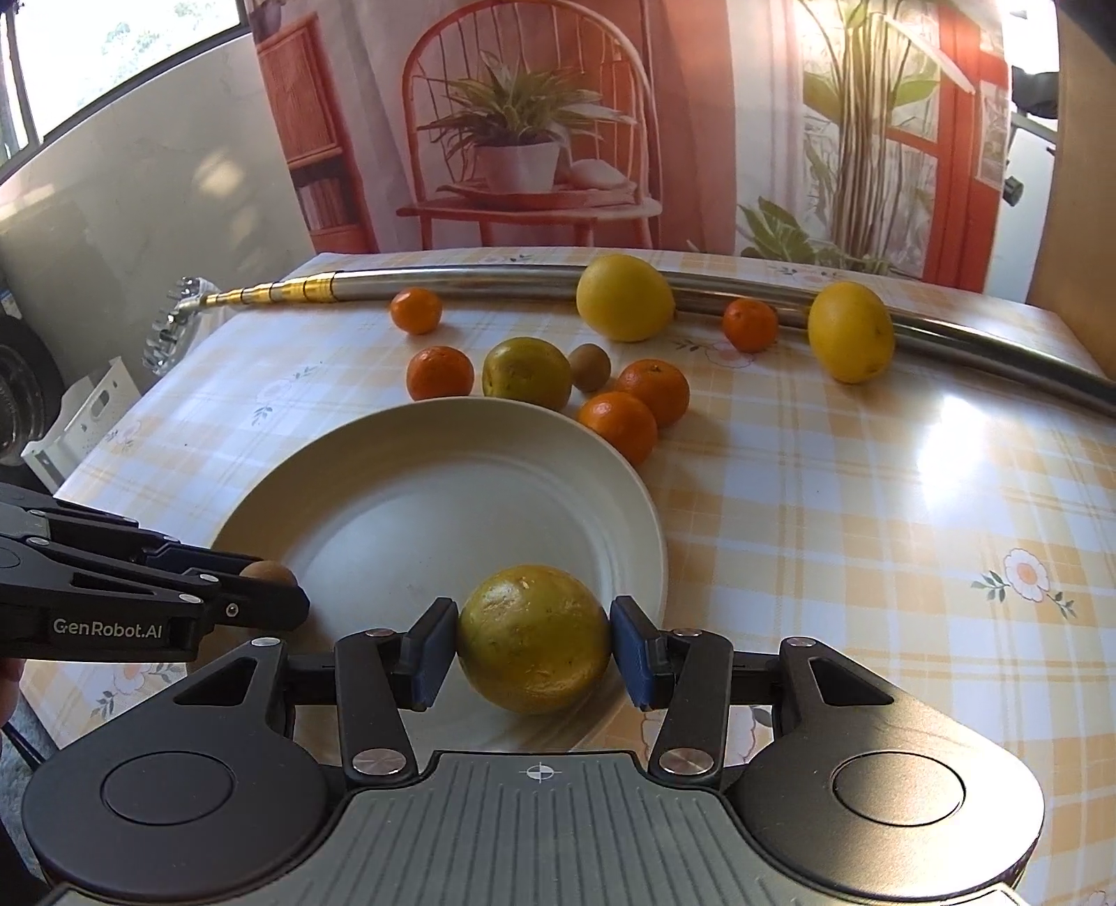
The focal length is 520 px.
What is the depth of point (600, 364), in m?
0.282
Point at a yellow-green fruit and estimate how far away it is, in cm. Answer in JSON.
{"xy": [534, 638], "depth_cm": 12.1}
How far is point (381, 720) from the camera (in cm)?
6.7
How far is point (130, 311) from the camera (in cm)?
102.5
